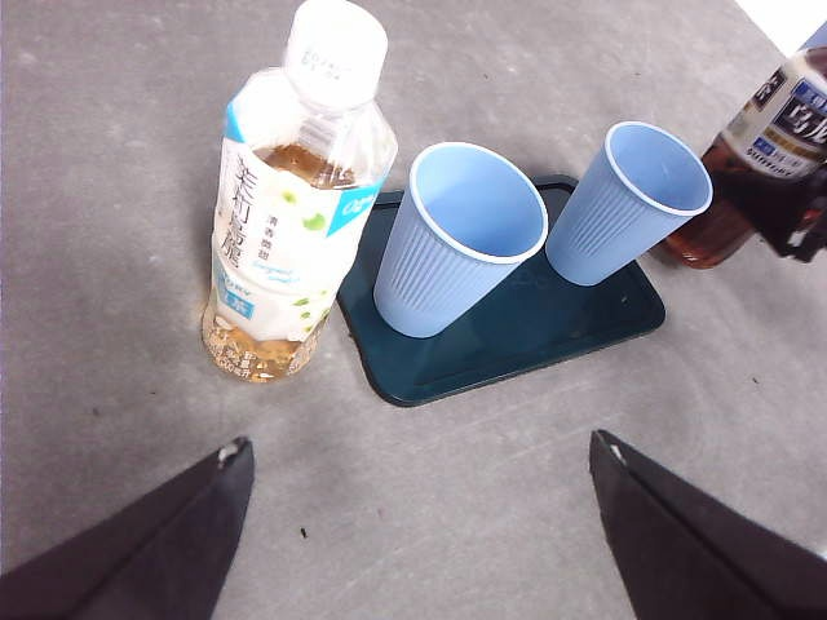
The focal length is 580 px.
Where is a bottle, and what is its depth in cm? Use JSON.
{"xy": [308, 149], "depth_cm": 20.4}
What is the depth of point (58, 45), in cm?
40.0
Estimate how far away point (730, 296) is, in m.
0.529
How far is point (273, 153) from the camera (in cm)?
20.2
